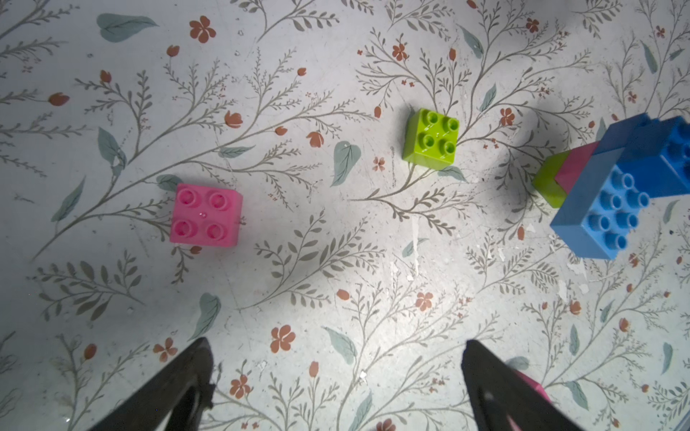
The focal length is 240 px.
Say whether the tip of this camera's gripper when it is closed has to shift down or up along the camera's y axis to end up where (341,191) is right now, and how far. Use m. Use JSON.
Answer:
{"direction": "up", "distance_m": 0.067}

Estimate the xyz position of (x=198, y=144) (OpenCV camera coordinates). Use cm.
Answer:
(-9.6, -4.3, 15.8)

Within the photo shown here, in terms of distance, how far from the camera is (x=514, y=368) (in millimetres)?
194

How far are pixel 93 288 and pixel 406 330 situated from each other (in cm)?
20.0

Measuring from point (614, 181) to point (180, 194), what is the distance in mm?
260

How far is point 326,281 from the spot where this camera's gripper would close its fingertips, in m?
0.075

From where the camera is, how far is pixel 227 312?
154 mm

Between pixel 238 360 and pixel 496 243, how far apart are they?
20.8cm

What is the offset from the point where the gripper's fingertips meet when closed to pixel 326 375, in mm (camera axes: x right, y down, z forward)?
(-13, 51, 69)

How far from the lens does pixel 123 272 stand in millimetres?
144

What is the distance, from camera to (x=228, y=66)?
0.541ft

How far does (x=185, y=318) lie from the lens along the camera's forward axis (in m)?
0.149

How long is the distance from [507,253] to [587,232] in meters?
0.060

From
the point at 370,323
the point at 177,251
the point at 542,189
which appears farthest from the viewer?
the point at 542,189

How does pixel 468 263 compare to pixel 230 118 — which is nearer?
pixel 230 118

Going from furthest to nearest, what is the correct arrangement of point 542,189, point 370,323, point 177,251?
point 542,189, point 370,323, point 177,251

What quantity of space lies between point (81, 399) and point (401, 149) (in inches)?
9.68

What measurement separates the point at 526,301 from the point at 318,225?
0.182 metres

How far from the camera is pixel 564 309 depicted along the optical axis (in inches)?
8.18

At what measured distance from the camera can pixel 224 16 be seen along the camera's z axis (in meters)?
0.166

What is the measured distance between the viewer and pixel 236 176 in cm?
16.1

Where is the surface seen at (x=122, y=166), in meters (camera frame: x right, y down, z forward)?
(-0.136, -0.028, 0.148)

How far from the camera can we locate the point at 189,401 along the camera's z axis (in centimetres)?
8.1

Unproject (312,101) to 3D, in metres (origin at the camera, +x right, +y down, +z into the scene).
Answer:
(-0.024, -0.078, 0.175)

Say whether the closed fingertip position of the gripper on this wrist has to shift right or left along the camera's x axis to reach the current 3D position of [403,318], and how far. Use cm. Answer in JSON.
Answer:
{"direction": "right", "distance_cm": 4.2}

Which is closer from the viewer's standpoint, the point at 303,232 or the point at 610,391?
the point at 303,232

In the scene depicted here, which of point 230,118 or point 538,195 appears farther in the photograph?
point 538,195
